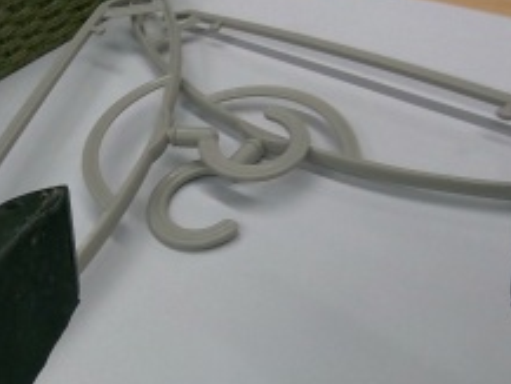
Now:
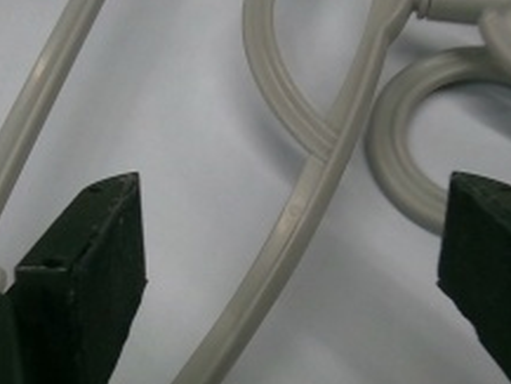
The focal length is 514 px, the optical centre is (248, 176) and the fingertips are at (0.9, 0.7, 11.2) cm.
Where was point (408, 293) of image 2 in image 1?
[158, 280]
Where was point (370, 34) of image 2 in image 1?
[143, 154]
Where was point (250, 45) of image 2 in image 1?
[85, 167]
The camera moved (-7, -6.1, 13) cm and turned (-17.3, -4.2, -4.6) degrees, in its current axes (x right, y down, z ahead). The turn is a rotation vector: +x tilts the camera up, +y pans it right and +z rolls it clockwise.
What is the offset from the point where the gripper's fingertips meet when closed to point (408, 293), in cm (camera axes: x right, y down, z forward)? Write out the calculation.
Same point in image 1: (158, 280)
Lens distortion: small
Without the rotation = (158, 280) rotated by (17.3, 4.2, 4.6) degrees = (196, 117)
Disparity in x = 196 - 408 = -212 px
Pixels from centre = 196 - 248 = -52 px
Depth = (focal length * move right - pixels from centre * move ahead) / disparity = (514 * (-7) - (-52) * 13) / (-212) = (-3598 - (-676)) / (-212) = -2922 / (-212) = 13.8 cm
Right of the camera = (x - centre x) * depth / focal length = (408 - 248) * 13.8 / 514 = 4.3 cm
Down from the camera = (y - centre y) * depth / focal length = (293 - 176) * 13.8 / 514 = 3.1 cm
From the fingertips = (right, down, depth) - fingertips = (4.3, 3.1, 13.8) - (0.9, 0.7, 11.2) = (3.4, 2.4, 2.6) cm
If I closed now, would that point be between the fingertips? no
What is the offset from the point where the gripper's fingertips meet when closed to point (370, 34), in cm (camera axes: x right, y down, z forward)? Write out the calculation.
Same point in image 1: (143, 154)
Lens distortion: small
Without the rotation = (143, 154) rotated by (17.3, 4.2, 4.6) degrees = (185, -15)
Disparity in x = 185 - 370 = -185 px
Pixels from centre = 185 - 248 = -63 px
Depth = (focal length * move right - pixels from centre * move ahead) / disparity = (514 * (-7) - (-63) * 13) / (-185) = (-3598 - (-819)) / (-185) = -2779 / (-185) = 15.0 cm
Right of the camera = (x - centre x) * depth / focal length = (370 - 248) * 15.0 / 514 = 3.6 cm
Down from the camera = (y - centre y) * depth / focal length = (34 - 176) * 15.0 / 514 = -4.1 cm
From the fingertips = (right, down, depth) - fingertips = (3.6, -4.1, 15.0) - (0.9, 0.7, 11.2) = (2.7, -4.8, 3.8) cm
If I closed now, would that point be between the fingertips? no
